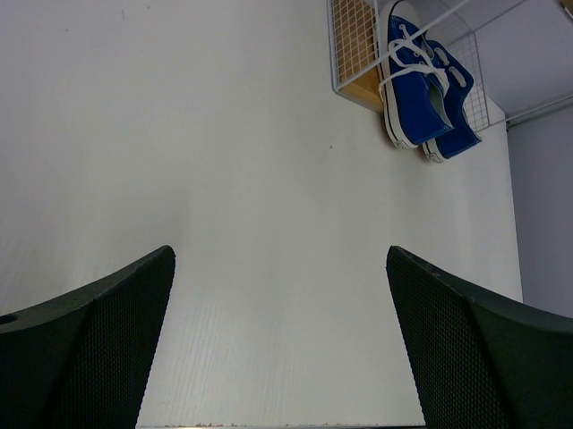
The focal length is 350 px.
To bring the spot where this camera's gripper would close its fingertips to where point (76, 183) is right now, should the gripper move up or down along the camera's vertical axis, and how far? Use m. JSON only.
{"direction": "up", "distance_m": 0.043}

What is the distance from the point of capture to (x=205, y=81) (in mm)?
355

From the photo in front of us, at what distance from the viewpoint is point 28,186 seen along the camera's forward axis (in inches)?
9.74

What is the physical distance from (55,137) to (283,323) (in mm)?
257

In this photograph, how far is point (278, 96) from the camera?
41.3 centimetres

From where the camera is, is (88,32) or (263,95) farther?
(263,95)

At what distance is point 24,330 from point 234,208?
0.278 m

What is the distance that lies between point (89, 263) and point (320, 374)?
25.0 centimetres

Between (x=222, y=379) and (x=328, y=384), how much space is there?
0.126 meters

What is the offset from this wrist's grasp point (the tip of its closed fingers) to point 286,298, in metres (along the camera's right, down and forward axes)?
(0.002, 0.067, 0.212)

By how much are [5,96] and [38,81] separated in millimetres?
25

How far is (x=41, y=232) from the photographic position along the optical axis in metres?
0.247

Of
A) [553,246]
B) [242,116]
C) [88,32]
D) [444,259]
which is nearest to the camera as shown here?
[88,32]

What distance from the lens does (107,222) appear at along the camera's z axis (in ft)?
0.899

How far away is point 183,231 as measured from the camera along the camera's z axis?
31.0 centimetres

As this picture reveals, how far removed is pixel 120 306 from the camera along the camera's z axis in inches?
4.11

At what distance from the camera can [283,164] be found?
0.396 metres

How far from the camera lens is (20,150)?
24.9 cm

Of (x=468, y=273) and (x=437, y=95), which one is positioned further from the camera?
(x=468, y=273)

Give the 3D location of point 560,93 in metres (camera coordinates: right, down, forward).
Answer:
(0.651, -0.293, 0.827)

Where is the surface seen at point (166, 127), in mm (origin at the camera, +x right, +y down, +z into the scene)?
(-110, -82, 320)

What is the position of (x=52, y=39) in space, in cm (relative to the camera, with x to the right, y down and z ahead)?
(-18.7, -14.1, 27.6)

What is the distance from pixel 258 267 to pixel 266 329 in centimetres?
6.0

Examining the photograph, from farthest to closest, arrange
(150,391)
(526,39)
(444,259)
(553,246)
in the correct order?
(553,246), (526,39), (444,259), (150,391)

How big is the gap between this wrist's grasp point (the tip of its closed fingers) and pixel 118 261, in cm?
17.9

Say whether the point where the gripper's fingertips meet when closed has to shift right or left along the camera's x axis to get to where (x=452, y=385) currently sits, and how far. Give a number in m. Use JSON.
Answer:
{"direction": "right", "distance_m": 0.047}

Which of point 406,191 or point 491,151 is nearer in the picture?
point 406,191
